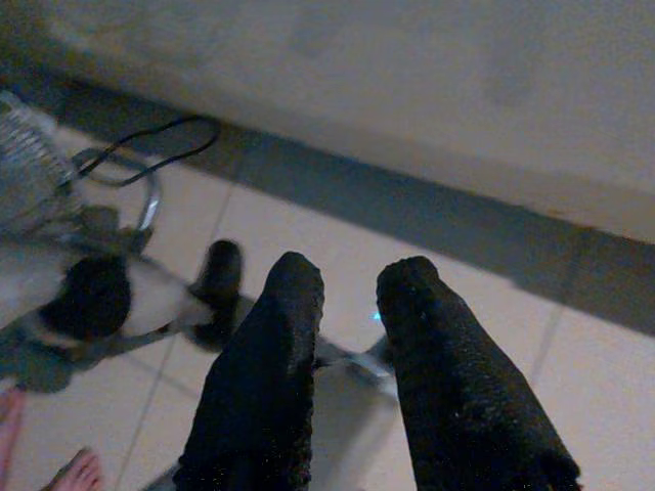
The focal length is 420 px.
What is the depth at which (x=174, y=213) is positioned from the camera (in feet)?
2.51

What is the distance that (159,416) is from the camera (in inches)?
28.08

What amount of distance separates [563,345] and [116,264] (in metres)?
0.57

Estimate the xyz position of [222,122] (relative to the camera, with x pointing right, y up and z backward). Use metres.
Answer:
(-0.192, 0.217, -0.756)

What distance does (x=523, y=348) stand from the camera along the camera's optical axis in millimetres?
570

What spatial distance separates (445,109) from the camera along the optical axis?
32.2 centimetres

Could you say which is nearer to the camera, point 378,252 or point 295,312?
point 295,312

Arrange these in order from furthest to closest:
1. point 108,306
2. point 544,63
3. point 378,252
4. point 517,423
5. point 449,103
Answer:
point 378,252
point 108,306
point 449,103
point 544,63
point 517,423

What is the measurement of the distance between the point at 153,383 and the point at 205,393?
75.7 cm

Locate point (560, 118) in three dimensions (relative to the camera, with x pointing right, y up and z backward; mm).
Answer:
(158, 82, -272)

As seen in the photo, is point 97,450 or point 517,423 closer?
point 517,423

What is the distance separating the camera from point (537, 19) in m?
0.20

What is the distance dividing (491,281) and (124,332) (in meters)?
0.49

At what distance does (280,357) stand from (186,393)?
721mm

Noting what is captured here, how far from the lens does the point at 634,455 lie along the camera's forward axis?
51.3cm

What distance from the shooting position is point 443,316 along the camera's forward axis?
0.07 m

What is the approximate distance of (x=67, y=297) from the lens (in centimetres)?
37.3

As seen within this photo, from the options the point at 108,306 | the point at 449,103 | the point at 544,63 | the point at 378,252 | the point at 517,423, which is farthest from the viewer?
the point at 378,252

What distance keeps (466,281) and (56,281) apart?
20.13 inches

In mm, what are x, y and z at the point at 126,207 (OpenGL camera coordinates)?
(-390, 63, -795)

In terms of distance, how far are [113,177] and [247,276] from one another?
36.1 centimetres

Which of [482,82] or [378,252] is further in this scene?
[378,252]

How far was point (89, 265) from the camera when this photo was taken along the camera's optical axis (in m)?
0.40
